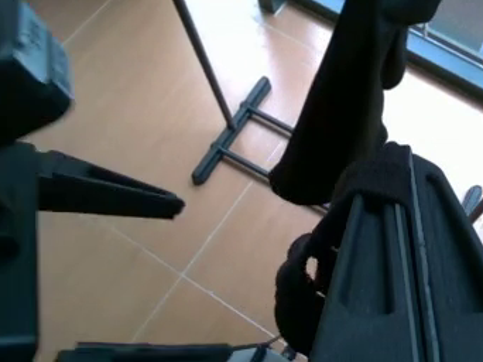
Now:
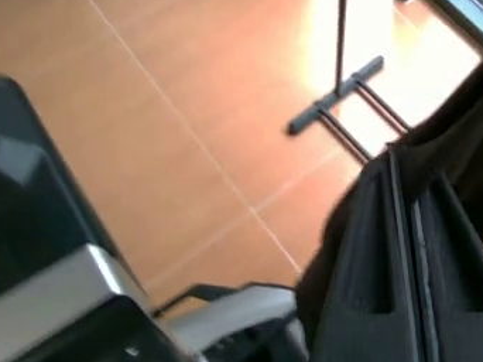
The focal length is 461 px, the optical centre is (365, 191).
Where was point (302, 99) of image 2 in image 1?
[200, 145]
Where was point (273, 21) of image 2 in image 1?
[145, 74]
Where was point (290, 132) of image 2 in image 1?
[196, 182]
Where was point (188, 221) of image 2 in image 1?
[119, 307]
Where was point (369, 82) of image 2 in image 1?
[261, 107]
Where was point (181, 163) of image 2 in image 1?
[93, 250]
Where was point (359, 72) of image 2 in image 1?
[247, 100]
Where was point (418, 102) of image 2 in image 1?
hidden
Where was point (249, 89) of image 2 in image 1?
[141, 151]
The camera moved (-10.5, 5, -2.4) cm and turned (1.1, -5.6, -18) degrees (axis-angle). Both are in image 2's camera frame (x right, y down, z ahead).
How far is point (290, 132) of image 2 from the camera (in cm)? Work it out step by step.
Match in image 1: (196, 182)
Lens distortion: small
With the camera's turn undone = (196, 182) rotated by (-1.1, 5.6, 18) degrees = (254, 148)
Shift in x = 254 - 290 = -36 px
Pixels from centre = 254 - 365 = -111 px
Depth = (focal length × move right - pixels from centre × move ahead) / shift = (461 × (-10.5) - (-111) × (-2.4)) / (-36) = (-4840.5 - 266.4) / (-36) = -5106.9 / (-36) = 141.9 cm
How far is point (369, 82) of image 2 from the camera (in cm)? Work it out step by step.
Match in image 1: (261, 107)
Lens distortion: small
With the camera's turn undone = (261, 107) rotated by (-1.1, 5.6, 18) degrees = (336, 97)
Shift in x = 336 - 369 = -33 px
Pixels from centre = 336 - 365 = -29 px
Depth = (focal length × move right - pixels from centre × move ahead) / shift = (461 × (-10.5) - (-29) × (-2.4)) / (-33) = (-4840.5 - 69.6) / (-33) = -4910.1 / (-33) = 148.8 cm
